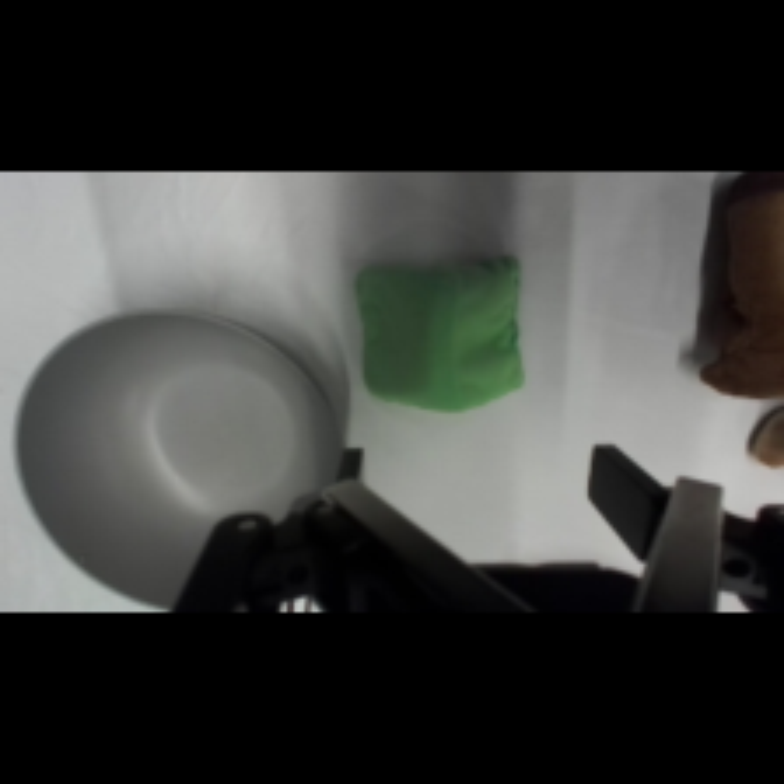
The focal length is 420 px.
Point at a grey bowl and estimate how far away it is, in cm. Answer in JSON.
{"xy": [141, 435], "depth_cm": 27.6}
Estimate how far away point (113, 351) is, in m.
0.234
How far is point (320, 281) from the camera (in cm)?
25.6
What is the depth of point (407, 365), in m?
0.234
